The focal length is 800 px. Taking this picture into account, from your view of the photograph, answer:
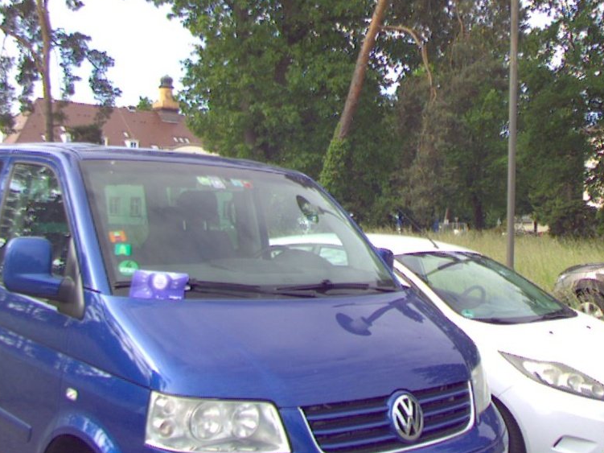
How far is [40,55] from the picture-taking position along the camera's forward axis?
4611 centimetres

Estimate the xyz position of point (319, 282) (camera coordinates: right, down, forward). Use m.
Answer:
(0.08, 0.24, 3.55)

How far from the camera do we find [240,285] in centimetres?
327

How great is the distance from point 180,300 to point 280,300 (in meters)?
0.41

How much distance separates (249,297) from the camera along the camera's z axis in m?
3.20

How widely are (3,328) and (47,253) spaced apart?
28.3 inches

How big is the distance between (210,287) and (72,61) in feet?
157

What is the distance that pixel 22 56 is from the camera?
4779cm

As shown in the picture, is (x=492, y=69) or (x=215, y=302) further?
(x=492, y=69)

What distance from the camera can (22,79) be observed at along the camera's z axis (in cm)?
4817

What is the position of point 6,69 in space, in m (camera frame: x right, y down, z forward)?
(-17.05, -8.73, 46.89)

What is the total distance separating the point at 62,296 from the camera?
10.7 ft

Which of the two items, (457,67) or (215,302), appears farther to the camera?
(457,67)

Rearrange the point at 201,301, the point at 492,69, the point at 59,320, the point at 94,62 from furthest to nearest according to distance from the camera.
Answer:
the point at 94,62 > the point at 492,69 > the point at 59,320 > the point at 201,301

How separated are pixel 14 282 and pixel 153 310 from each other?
62cm

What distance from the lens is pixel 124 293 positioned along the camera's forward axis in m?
3.09

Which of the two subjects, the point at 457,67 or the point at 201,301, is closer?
the point at 201,301

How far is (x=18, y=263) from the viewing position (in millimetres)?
3209

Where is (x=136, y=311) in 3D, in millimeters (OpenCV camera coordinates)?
(-610, 302, 2973)

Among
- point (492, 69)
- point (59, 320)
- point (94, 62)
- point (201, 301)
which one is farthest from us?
point (94, 62)

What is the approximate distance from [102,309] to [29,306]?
0.63 m

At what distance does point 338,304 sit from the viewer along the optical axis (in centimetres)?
337

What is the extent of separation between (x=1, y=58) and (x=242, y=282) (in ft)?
155
